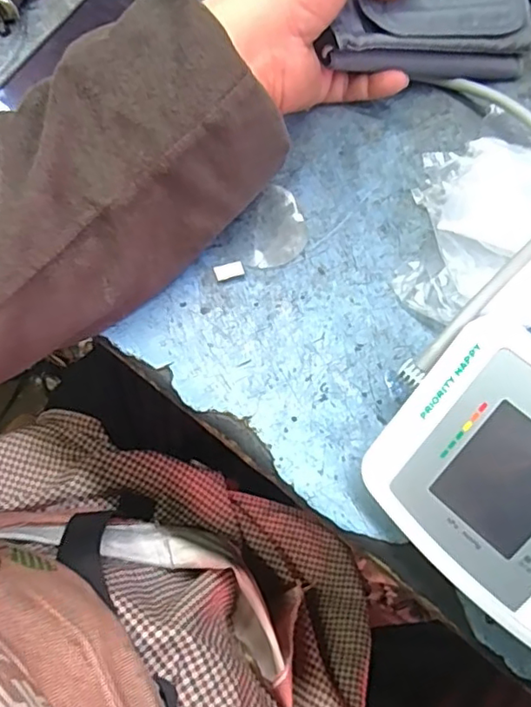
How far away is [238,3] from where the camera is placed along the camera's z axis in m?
0.29

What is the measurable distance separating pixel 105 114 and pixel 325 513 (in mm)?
219

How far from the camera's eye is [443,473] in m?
0.26

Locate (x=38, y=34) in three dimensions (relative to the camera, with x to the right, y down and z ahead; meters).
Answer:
(-0.158, -0.224, 0.413)

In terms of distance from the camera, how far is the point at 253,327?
33.5cm

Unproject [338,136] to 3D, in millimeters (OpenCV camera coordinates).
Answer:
(48, -142, 380)

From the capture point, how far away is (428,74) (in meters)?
0.38

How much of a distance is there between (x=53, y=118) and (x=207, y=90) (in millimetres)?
73

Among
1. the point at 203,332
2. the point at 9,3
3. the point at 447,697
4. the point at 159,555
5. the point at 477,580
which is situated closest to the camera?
the point at 477,580

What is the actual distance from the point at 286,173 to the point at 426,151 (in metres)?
0.09

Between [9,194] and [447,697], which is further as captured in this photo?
[447,697]

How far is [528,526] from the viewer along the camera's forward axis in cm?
24.8

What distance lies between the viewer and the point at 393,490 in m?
0.28

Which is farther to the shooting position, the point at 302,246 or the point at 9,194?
the point at 302,246

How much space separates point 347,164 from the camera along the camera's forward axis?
37.3 cm

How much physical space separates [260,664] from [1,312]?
382mm

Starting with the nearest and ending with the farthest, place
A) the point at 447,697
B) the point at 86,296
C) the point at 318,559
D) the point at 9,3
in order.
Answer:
the point at 86,296 → the point at 9,3 → the point at 447,697 → the point at 318,559

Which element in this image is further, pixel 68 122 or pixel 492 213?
pixel 492 213

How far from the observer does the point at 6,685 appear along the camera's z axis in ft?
0.88

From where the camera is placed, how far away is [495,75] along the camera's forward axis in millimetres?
385

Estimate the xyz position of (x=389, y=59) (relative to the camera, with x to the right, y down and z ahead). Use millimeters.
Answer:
(78, -184, 358)

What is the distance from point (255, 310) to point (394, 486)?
0.412ft

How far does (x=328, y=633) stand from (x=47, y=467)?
30.8 centimetres
